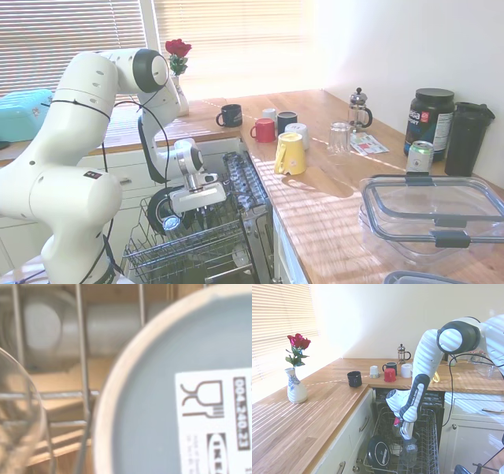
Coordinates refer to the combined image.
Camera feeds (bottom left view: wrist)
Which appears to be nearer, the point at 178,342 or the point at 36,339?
the point at 178,342

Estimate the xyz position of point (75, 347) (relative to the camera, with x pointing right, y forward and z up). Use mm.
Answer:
(-28, 190, 17)

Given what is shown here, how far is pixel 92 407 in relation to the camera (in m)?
0.19

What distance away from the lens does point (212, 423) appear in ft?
0.31

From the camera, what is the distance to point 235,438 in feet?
0.31

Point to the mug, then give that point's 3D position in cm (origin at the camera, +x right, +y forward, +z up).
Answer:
(173, 424), at (1.3, 9.4, -1.3)

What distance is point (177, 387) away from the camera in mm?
95

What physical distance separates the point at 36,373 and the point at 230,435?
13.7cm

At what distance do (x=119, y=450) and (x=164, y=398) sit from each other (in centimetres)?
1.9

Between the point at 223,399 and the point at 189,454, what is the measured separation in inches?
0.71

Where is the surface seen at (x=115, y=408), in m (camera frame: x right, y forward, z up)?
(-0.003, 0.093, -0.008)

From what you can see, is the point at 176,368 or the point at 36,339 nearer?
the point at 176,368

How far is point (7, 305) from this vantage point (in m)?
0.19

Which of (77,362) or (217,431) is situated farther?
(77,362)

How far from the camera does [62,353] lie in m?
0.19

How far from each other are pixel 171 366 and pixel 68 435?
40.5 cm

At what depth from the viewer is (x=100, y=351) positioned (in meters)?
0.19

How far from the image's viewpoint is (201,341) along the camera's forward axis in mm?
95
